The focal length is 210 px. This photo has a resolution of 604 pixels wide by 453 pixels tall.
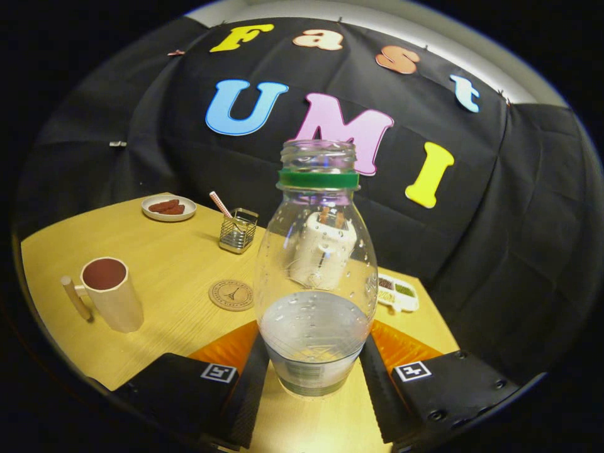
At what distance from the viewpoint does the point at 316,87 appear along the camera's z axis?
0.614 meters

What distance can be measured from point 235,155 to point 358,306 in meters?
0.795

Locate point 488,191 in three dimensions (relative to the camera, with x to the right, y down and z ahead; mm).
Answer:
(811, -191, 614)

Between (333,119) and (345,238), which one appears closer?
(345,238)

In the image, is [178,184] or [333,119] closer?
[333,119]

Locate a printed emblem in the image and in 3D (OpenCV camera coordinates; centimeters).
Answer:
[231, 294], at (-13.1, 14.2, 34.7)

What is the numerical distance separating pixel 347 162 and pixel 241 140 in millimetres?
769

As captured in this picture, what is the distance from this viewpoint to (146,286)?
0.301 m

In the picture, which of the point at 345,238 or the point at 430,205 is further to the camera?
the point at 430,205

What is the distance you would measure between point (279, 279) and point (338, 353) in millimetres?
55

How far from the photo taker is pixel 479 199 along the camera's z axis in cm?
64.7

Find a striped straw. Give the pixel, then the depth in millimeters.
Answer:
(221, 205), 477 millimeters

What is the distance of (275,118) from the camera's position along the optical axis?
2.205 ft

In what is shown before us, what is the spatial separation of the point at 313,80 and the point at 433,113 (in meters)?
0.497

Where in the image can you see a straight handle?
(78,301)

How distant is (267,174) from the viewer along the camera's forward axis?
2.424 feet

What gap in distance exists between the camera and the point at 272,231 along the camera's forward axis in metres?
0.088

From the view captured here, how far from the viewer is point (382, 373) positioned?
66 millimetres

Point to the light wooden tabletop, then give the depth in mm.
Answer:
[172,264], 393 mm

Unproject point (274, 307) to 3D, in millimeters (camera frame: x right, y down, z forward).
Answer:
(-13, 42, 86)

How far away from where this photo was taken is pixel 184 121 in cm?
71.1
